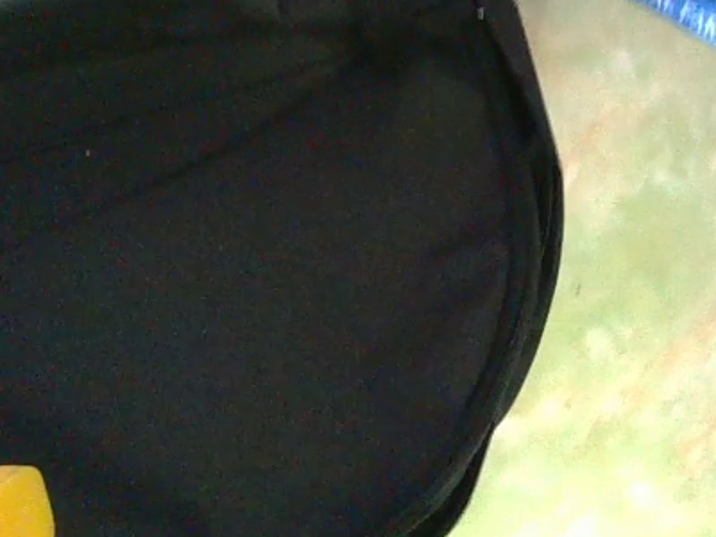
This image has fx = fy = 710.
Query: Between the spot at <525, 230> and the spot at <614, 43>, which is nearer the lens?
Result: The spot at <525, 230>
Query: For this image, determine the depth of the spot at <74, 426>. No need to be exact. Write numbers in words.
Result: Nine inches
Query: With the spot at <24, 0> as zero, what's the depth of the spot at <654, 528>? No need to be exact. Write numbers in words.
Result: Three inches
